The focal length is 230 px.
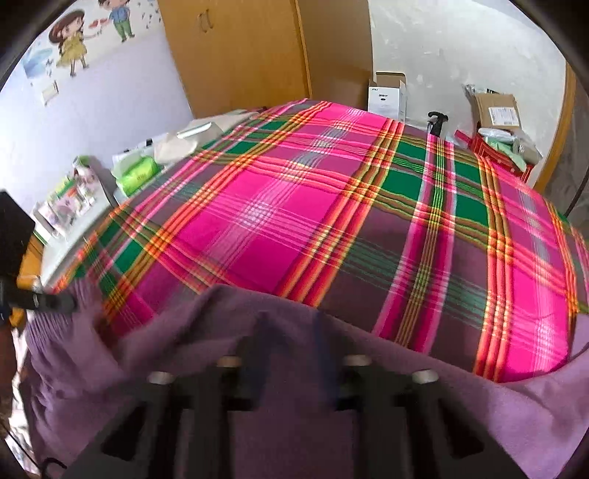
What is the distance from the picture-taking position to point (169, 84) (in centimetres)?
79.9

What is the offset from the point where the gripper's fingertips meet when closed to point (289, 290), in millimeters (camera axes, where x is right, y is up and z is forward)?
(-3, 16, 14)

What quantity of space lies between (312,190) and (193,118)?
127.1 cm

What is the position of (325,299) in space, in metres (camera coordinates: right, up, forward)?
(0.021, -0.026, 0.136)

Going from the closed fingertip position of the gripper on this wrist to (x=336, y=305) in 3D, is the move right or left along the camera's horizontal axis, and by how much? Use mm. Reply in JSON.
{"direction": "right", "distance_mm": 26}

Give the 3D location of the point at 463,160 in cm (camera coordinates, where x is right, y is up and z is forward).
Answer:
(21.6, 12.3, 20.5)

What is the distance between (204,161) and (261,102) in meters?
0.633

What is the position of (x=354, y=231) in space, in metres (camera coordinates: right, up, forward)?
(0.046, 0.020, 0.164)

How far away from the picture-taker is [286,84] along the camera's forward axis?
1.914ft

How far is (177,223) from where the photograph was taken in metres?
0.200

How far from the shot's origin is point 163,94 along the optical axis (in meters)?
0.814

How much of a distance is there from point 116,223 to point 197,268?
17.3 centimetres

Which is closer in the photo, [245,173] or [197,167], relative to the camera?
[245,173]

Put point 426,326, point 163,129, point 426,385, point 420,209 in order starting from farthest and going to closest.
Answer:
point 163,129 > point 420,209 > point 426,326 > point 426,385

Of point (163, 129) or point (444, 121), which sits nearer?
point (444, 121)

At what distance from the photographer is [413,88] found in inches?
28.15

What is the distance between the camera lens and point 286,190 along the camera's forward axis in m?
0.202

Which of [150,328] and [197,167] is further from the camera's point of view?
[197,167]

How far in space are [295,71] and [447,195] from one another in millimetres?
648

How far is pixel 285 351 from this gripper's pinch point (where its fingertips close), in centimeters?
2.6

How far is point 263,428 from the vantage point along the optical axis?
82mm

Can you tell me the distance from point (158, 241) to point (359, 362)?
0.200 metres

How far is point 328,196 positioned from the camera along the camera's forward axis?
0.190 m

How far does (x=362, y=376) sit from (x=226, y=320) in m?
0.082

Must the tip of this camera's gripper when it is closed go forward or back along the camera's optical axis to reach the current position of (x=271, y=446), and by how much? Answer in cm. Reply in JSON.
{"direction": "back", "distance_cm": 5.4}

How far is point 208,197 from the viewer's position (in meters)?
0.214

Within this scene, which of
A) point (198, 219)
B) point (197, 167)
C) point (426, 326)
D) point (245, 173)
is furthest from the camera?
point (197, 167)
